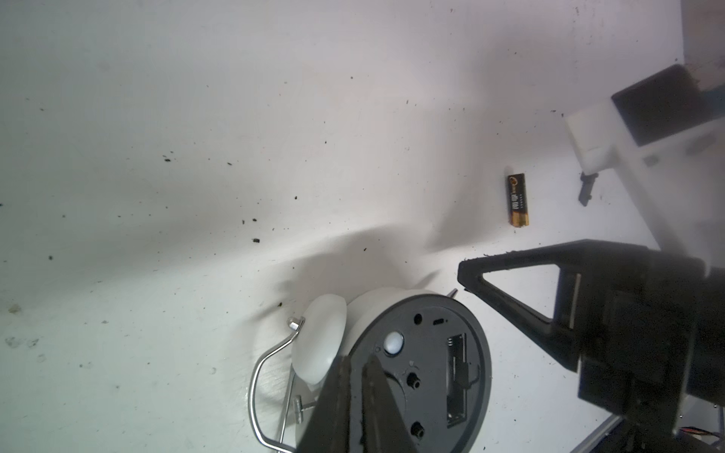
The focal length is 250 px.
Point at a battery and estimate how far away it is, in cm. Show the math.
Pixel: (514, 181)
Endpoints: (515, 174), (519, 226)
Apparent size = sqrt((519 - 515)^2 + (226 - 174)^2) = 52 px
Actual size ≈ 4.9 cm
Depth = focal length * actual size / apparent size = 250 * 4.9 / 52 = 23.6 cm
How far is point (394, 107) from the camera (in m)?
0.21
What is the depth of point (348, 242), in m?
0.19
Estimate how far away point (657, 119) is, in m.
0.12
